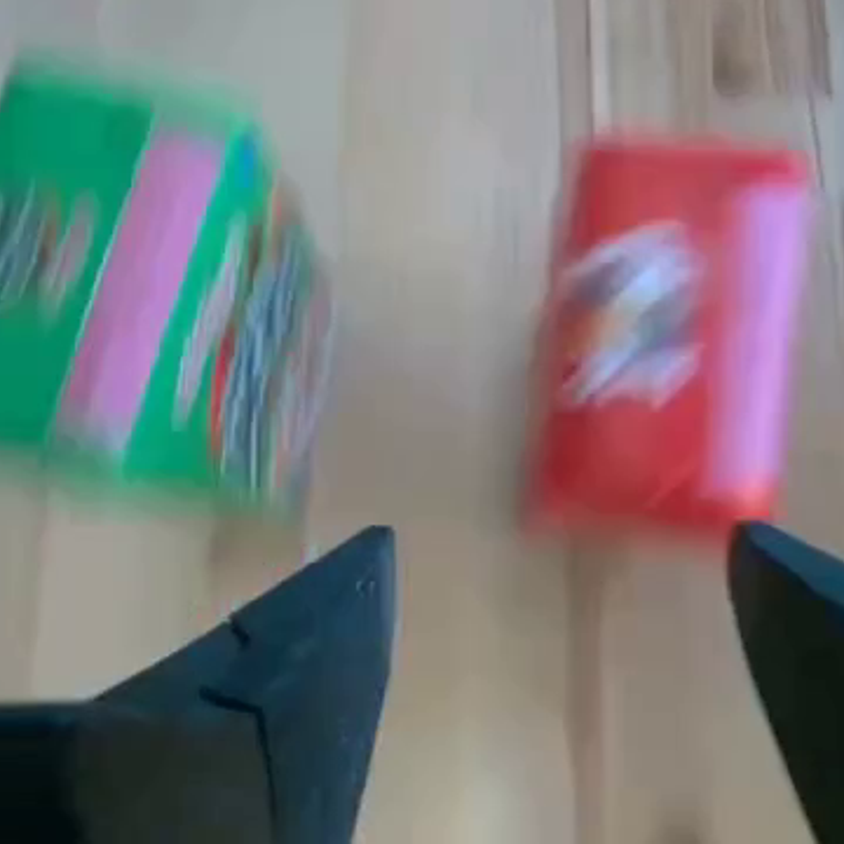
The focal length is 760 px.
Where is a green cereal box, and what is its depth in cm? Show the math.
Position in the image: (120, 341)
Endpoints: (87, 472), (175, 96)
Span in the image = √((175 - 87)² + (472 - 96)²) = 386 px
Real span ≈ 6.7 cm
Depth = focal length × real span / span in the image = 760 × 6.7 / 386 = 13.2 cm
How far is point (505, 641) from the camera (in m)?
0.239
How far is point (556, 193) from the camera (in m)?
0.264
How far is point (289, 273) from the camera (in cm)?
18.2
